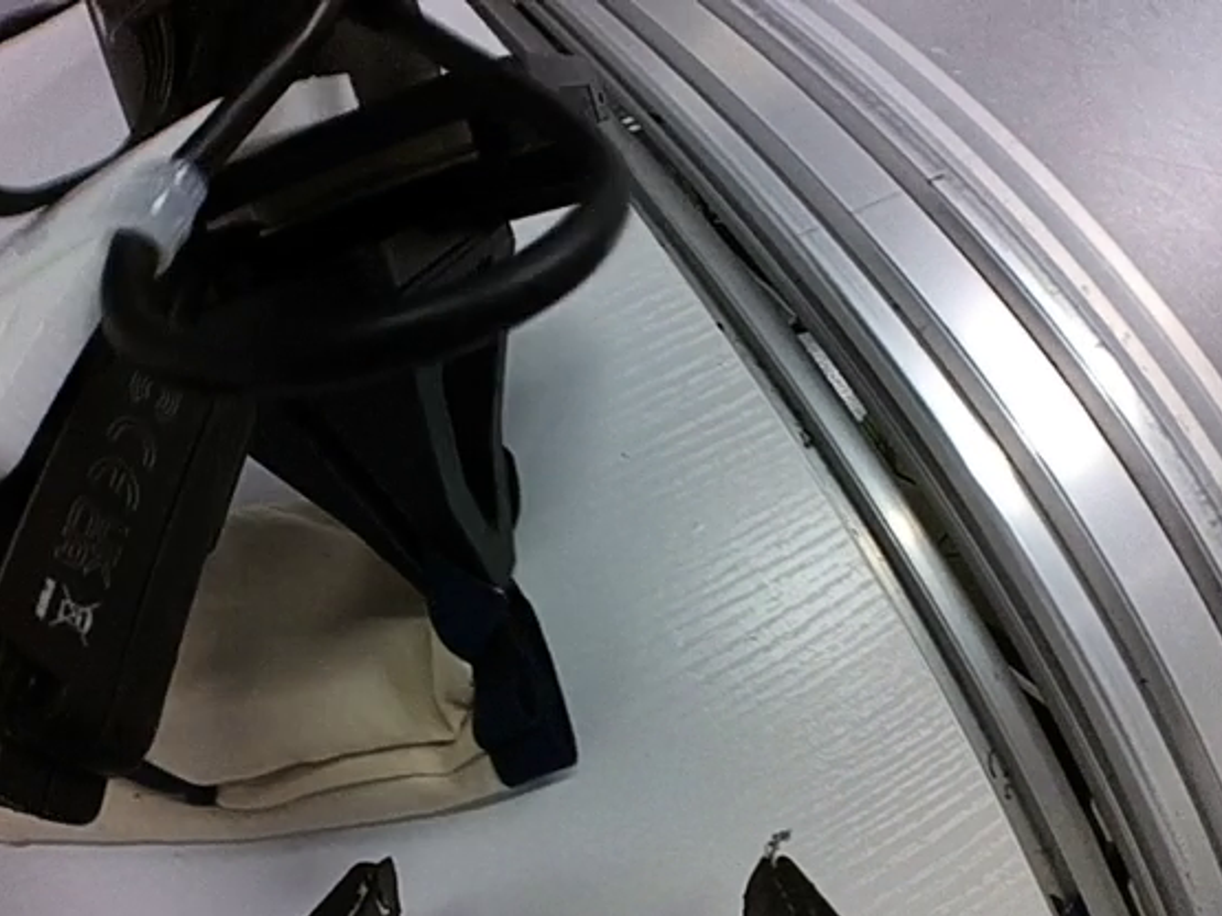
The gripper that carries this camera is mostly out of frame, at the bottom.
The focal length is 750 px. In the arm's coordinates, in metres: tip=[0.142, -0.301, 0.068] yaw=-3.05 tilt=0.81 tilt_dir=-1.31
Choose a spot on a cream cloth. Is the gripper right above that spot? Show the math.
Cream cloth: pixel (318, 703)
Where the gripper would land: (626, 856)
Offset right in the picture ≈ -0.069 m
Offset up in the picture ≈ 0.033 m
Picture right, in the arm's axes = (cos(yaw), sin(yaw)) = (cos(-3.05), sin(-3.05)) = (-0.996, -0.091)
Picture up, in the arm's axes = (-sin(yaw), cos(yaw)) = (0.091, -0.996)
Move = offset right × picture right + offset up × picture up = -0.069 × (-0.996, -0.091) + 0.033 × (0.091, -0.996) = (0.072, -0.027) m
Target = tip + move = (0.142, -0.301) + (0.072, -0.027) = (0.214, -0.328) m
Length of the move = √(0.072² + (-0.027)²) = 0.077 m
Lined up (within 0.02 m)? 0.077 ≥ 0.02, so no
